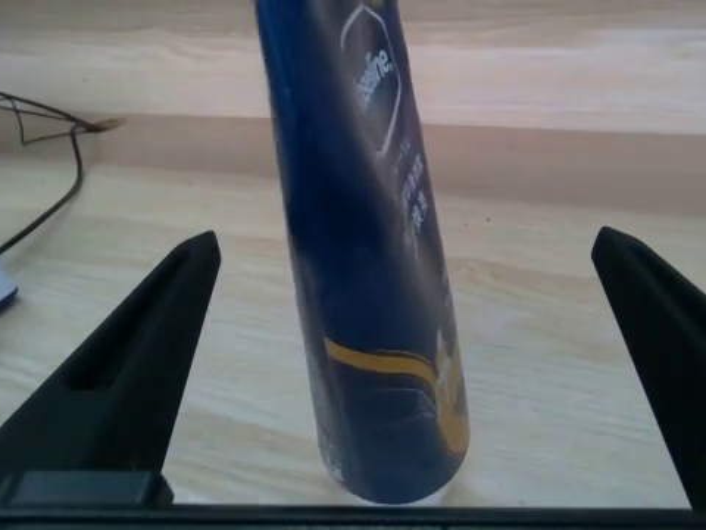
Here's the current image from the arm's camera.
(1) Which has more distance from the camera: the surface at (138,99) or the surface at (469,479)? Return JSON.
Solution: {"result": "surface at (138,99)"}
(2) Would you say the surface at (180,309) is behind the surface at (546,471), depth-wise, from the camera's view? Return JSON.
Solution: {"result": false}
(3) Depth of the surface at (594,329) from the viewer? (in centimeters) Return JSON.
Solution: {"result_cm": 25.4}
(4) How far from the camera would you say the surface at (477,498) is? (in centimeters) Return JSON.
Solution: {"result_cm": 19.7}
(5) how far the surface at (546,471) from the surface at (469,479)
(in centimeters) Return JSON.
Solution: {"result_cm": 3.3}
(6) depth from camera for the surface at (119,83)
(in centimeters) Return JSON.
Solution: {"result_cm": 62.2}
